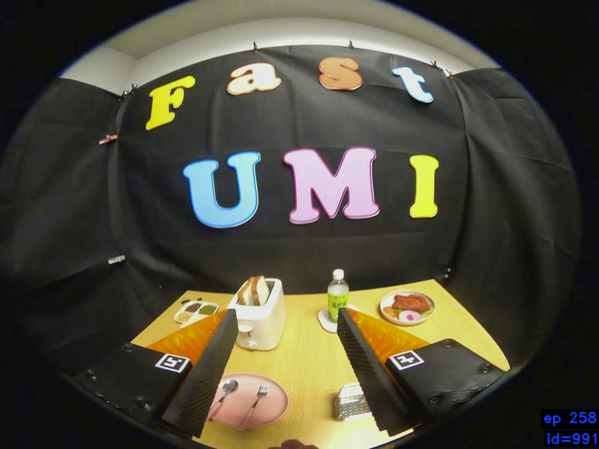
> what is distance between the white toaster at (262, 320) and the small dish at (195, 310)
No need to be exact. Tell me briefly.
41 cm or so.
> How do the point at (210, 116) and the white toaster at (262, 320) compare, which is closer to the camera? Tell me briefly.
The white toaster at (262, 320), it seems.
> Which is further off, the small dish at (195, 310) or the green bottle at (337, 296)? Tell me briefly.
My answer is the small dish.
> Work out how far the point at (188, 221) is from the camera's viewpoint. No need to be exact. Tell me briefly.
Its depth is about 79 cm.
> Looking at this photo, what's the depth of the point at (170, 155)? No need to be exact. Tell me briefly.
Close to 72 cm.
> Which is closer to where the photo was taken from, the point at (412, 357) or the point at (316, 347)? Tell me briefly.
Going with the point at (412, 357).
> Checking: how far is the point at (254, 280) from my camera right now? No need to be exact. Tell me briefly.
56 cm or so.
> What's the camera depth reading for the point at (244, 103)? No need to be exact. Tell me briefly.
Approximately 69 cm.
